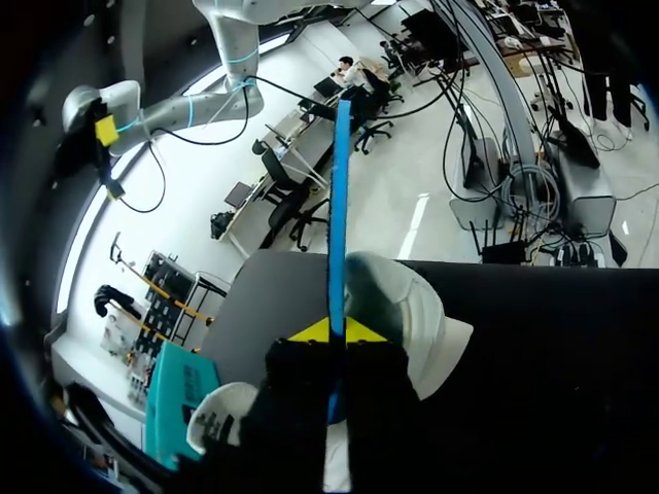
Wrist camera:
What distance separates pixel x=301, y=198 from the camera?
2.21 metres
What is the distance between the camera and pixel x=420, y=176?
1.61 metres
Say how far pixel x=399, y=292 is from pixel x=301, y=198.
2.18 metres
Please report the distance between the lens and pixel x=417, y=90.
2.97 metres
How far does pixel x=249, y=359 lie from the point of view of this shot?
0.37 metres
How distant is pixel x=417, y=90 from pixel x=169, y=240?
4.62 metres
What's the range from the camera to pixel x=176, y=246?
2.35 metres
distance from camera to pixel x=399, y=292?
0.12 metres
